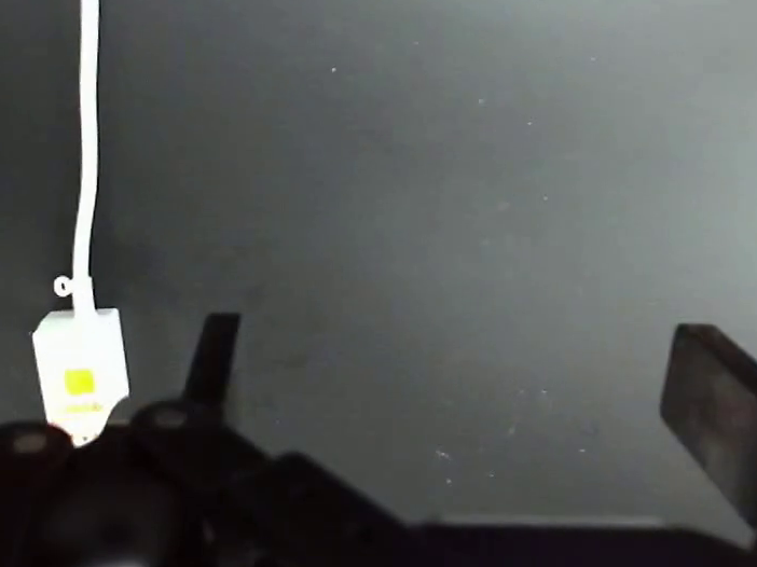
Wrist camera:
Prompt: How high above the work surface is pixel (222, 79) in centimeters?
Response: 0.0 centimeters.

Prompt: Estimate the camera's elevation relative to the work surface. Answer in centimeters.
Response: 52.0 centimeters.

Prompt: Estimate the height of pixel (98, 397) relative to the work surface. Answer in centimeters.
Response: 4.0 centimeters.

